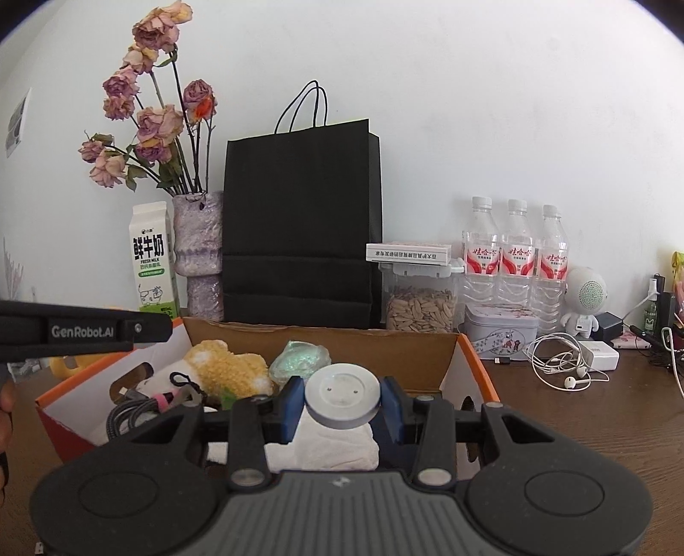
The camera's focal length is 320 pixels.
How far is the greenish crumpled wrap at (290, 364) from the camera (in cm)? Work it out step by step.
Real span ≈ 5.9 cm
Edge pixels: (270, 377), (321, 345)
Apparent span = √((321 − 270)² + (377 − 345)²) = 60 px
Distance from the camera = focal length × real span ÷ apparent span = 320 × 5.9 ÷ 60 = 31.5 cm
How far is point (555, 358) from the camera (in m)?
0.378
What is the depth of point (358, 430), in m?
0.211
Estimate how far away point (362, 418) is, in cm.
12.2
